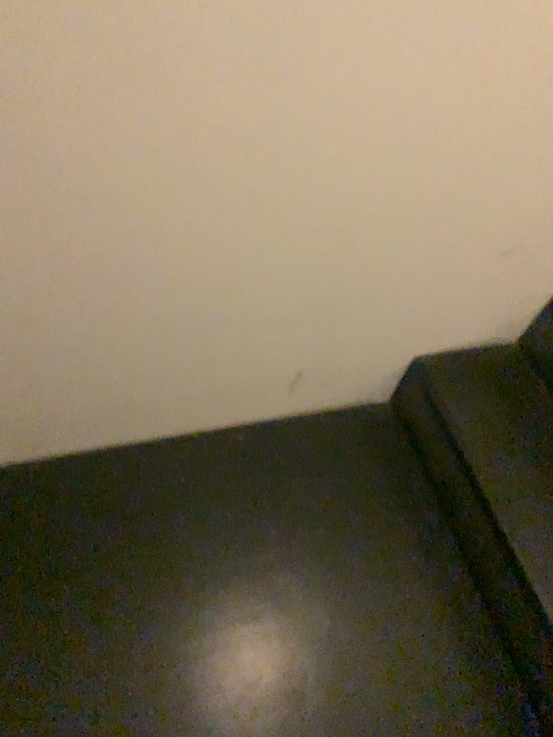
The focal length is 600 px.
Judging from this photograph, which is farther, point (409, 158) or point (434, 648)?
point (434, 648)

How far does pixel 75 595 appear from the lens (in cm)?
110

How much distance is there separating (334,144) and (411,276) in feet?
1.20

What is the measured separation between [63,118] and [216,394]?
0.67m

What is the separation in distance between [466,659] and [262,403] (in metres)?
0.63

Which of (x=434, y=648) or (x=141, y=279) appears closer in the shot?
(x=141, y=279)

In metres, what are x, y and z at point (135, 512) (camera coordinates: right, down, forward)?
(-0.28, 0.30, 1.21)

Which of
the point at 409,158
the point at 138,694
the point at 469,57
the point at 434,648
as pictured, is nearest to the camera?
the point at 469,57

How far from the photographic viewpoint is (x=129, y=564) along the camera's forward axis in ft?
3.77

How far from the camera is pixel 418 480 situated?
1.36m

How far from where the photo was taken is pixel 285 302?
1.05 m

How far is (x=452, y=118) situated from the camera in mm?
820

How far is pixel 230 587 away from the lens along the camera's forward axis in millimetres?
1154

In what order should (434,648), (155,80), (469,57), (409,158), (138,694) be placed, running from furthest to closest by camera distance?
(434,648)
(138,694)
(409,158)
(469,57)
(155,80)

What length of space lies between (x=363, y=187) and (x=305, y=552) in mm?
725

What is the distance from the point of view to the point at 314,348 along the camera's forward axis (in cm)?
119

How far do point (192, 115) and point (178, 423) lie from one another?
73 cm

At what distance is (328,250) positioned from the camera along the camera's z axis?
97 cm

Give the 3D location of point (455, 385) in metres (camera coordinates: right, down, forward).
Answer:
(0.39, 0.05, 1.32)

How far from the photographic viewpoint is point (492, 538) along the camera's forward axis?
3.76 feet

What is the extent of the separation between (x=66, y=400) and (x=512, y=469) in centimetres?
86

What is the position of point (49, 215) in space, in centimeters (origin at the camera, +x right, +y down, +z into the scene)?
(-29, -18, 77)
